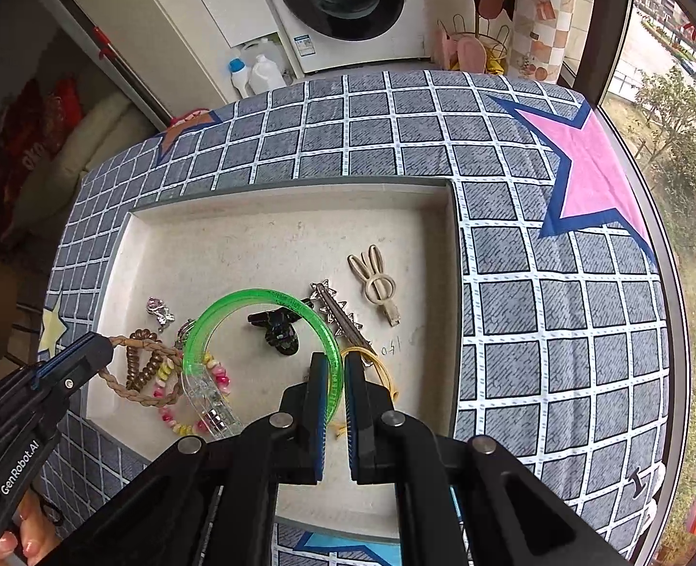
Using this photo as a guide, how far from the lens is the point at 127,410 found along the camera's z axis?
19.8 cm

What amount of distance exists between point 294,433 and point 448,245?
0.147 metres

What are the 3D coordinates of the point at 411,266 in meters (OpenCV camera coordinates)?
(0.041, -0.011, 0.189)

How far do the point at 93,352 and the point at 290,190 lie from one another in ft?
0.541

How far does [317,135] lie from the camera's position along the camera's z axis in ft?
0.814

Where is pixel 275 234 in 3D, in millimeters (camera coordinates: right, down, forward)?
(-55, -37, 218)

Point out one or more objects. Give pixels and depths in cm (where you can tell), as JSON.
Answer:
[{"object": "braided brown cord bracelet", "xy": [143, 400]}, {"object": "silver star hair clip", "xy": [335, 312], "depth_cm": 18.0}, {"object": "beige rabbit-shaped clip", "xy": [375, 281], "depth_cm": 18.6}, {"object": "yellow cord", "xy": [382, 370]}, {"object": "green bangle", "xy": [263, 297]}, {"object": "checked cloth", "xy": [558, 320], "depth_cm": 15.7}]

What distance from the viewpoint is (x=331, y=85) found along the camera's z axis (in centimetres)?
26.4

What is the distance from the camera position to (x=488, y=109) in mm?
222

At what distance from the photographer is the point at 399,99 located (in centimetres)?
24.4

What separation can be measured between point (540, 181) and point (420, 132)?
10.9 centimetres

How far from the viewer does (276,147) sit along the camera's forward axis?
0.255 metres

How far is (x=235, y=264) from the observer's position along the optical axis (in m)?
0.217

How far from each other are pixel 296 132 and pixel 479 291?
0.705 ft

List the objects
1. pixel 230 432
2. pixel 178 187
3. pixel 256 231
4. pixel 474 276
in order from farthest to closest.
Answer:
1. pixel 178 187
2. pixel 256 231
3. pixel 474 276
4. pixel 230 432

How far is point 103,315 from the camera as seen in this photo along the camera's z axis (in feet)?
0.678

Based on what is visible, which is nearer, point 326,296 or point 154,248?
point 326,296

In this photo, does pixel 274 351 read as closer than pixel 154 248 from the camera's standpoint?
Yes
